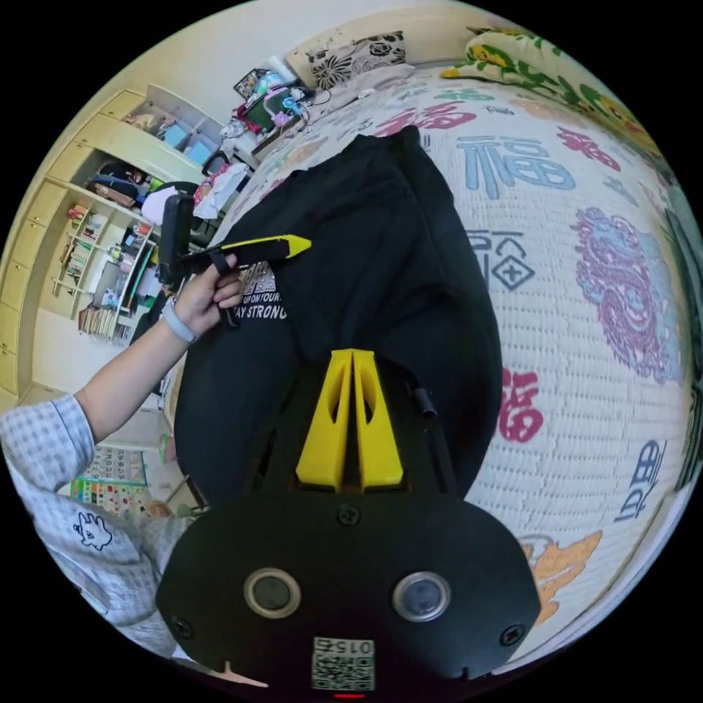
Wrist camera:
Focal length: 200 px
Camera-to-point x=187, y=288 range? 221 mm
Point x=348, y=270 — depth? 190 mm
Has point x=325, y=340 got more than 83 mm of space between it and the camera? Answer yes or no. yes
